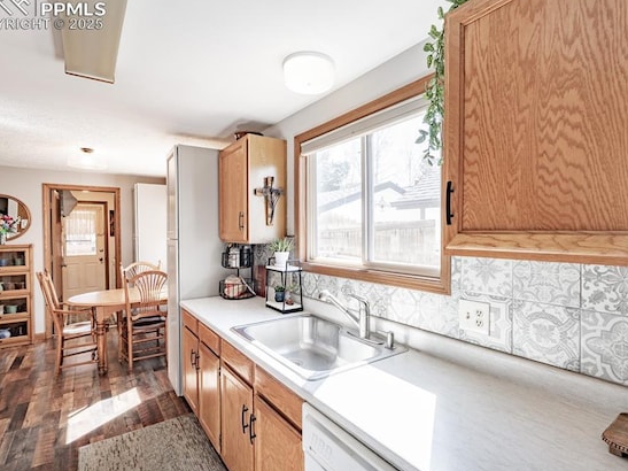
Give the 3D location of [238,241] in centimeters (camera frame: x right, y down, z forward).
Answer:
(-56, 5, 258)

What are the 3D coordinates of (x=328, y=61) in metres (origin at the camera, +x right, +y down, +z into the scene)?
(0.07, -0.83, 1.64)

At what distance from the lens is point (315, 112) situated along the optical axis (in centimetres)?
226

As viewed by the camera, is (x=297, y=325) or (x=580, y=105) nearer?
(x=580, y=105)

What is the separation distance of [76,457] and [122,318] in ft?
5.94

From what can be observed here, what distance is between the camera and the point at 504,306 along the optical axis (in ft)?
3.90

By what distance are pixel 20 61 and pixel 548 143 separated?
7.59ft

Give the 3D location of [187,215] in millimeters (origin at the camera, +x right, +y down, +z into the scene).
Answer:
(-996, -160, 2776)

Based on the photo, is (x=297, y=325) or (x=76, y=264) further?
(x=76, y=264)

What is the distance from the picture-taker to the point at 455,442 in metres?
0.82

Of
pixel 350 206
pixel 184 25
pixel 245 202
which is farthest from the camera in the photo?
pixel 245 202

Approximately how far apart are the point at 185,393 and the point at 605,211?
2881mm

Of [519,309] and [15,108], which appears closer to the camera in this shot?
[519,309]

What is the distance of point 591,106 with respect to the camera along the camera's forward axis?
70 cm

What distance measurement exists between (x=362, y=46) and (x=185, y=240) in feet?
6.39

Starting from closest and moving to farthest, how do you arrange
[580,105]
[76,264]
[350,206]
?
[580,105] < [350,206] < [76,264]

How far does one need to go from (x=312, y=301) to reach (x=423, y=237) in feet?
2.87

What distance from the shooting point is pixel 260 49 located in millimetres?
1635

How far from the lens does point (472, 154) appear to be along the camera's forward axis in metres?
0.92

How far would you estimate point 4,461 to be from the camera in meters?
2.15

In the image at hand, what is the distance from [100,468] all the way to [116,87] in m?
2.22

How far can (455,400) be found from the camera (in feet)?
3.35

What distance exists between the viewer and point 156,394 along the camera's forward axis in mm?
2924
